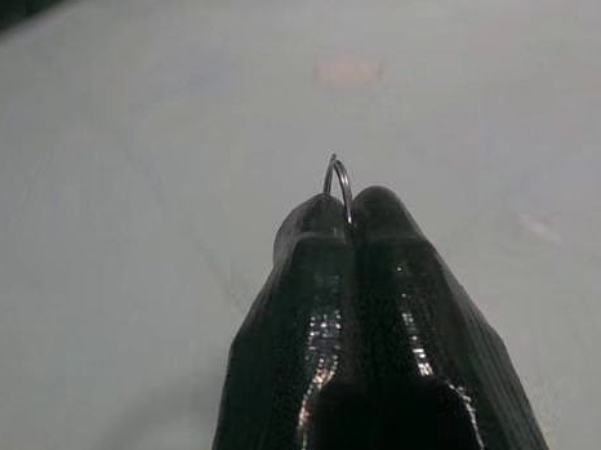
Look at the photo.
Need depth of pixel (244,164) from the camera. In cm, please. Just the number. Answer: 28.3
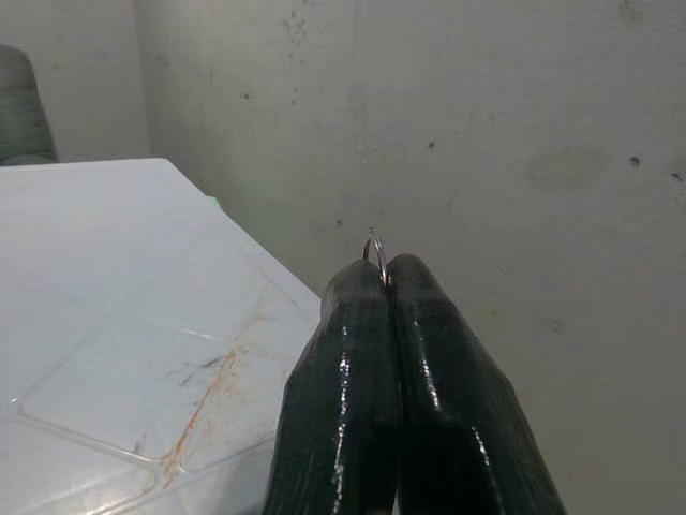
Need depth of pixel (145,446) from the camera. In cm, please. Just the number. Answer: 24.4
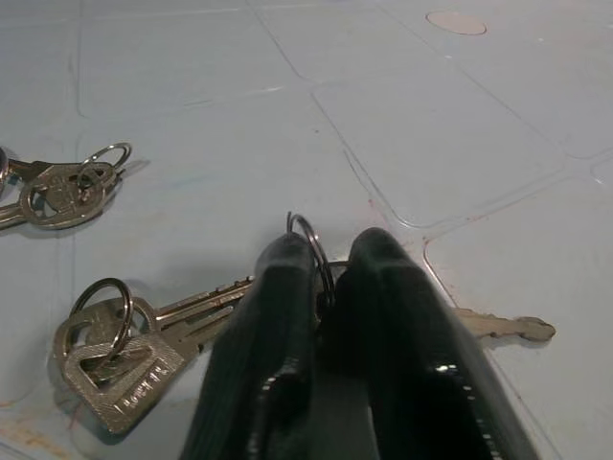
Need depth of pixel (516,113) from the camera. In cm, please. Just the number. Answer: 22.9
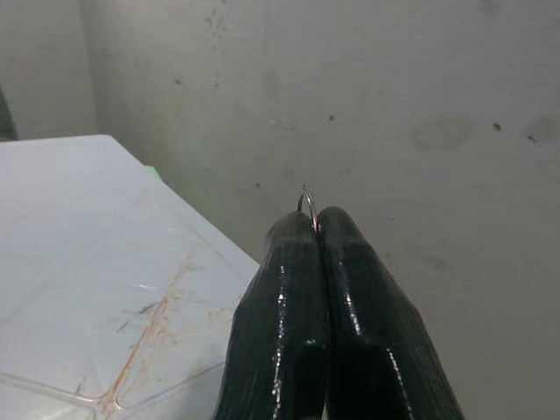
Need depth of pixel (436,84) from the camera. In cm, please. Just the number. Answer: 43.0
